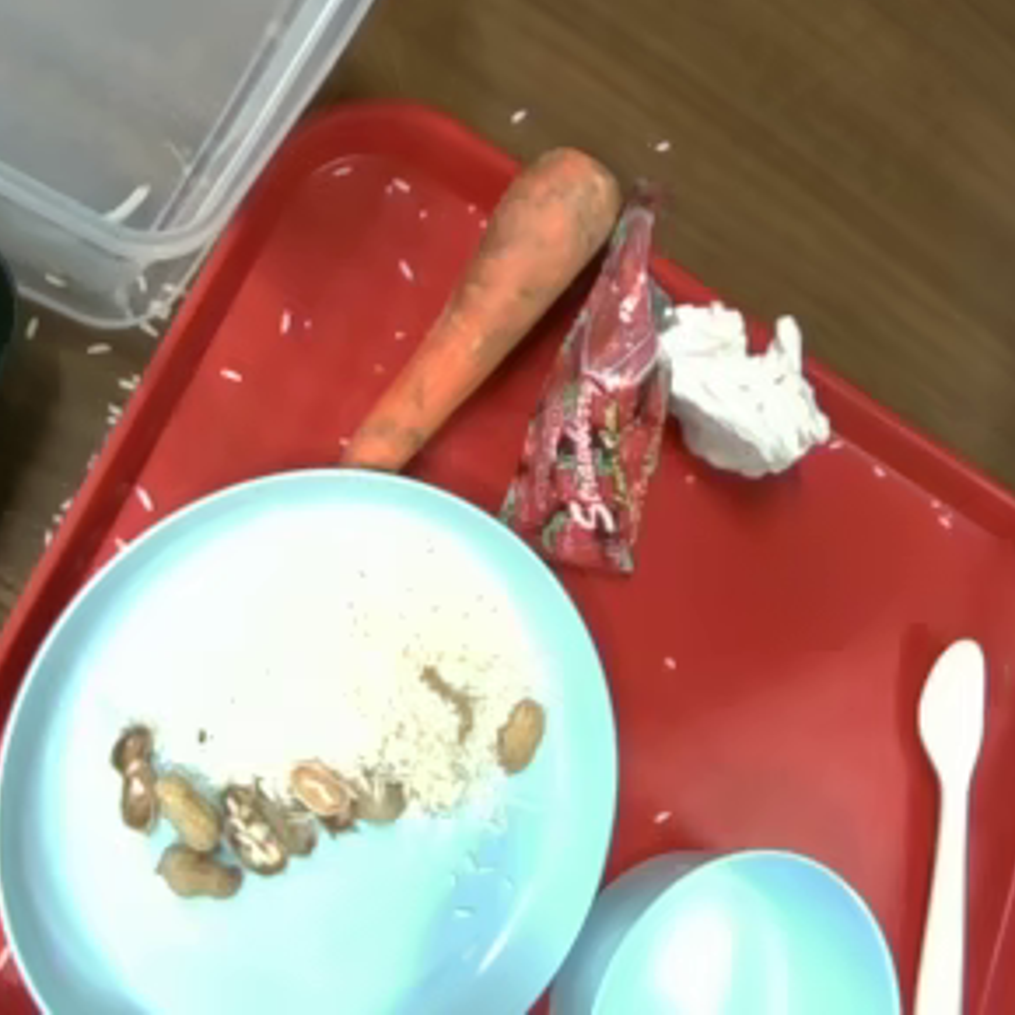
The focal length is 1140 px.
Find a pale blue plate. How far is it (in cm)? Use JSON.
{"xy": [418, 922], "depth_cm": 34.9}
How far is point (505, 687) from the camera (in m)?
0.37
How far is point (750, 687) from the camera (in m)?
0.42
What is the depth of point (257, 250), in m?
0.36
